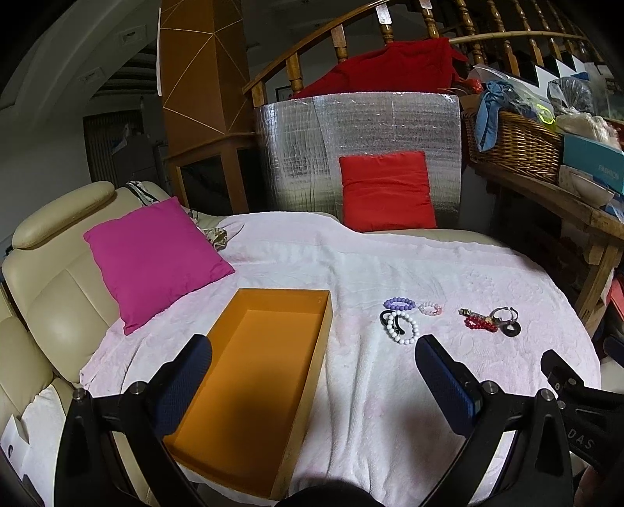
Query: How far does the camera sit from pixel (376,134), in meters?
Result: Approximately 0.975 m.
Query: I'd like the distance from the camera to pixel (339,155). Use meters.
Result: Approximately 1.073 m.
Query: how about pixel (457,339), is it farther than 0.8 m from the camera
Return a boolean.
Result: False
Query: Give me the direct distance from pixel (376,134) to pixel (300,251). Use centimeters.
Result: Approximately 70.2 cm.
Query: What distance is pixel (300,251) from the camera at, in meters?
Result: Approximately 0.759 m.
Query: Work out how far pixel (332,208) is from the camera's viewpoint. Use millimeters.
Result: Approximately 1229 mm.
